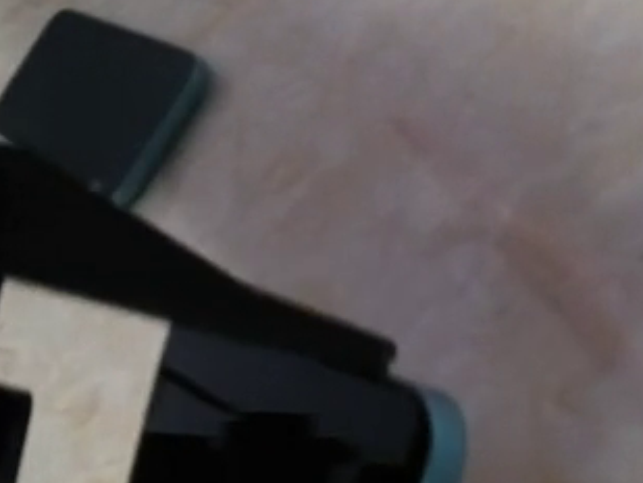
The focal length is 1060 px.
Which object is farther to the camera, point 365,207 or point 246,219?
point 246,219

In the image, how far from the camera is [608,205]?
0.932ft

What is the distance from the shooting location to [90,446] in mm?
377

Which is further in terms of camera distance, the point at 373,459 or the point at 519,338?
the point at 519,338

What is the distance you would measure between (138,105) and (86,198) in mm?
262

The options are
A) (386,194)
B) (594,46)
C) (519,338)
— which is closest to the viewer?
(519,338)

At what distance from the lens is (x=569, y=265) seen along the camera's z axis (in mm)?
284

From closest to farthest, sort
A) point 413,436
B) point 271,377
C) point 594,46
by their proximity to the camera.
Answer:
point 413,436, point 271,377, point 594,46

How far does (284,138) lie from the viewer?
381 mm

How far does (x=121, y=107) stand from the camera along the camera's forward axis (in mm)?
438

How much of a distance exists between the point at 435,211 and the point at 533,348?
0.061 meters

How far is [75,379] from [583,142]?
21.2 cm

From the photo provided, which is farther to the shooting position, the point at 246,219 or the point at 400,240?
the point at 246,219

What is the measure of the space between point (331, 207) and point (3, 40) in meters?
0.292

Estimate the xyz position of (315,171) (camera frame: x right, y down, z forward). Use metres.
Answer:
(-0.002, -0.024, 0.363)

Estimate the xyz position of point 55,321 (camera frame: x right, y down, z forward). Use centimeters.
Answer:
(-10.7, 3.2, 42.2)

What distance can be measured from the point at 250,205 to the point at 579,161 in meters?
0.128

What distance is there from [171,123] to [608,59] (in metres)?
0.181

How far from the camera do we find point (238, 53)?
0.421m

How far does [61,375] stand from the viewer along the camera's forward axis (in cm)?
40.5

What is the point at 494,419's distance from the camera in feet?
0.913

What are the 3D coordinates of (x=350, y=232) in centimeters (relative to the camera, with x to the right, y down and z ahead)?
(0.9, -0.3, 34.1)

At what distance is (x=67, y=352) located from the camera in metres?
0.408
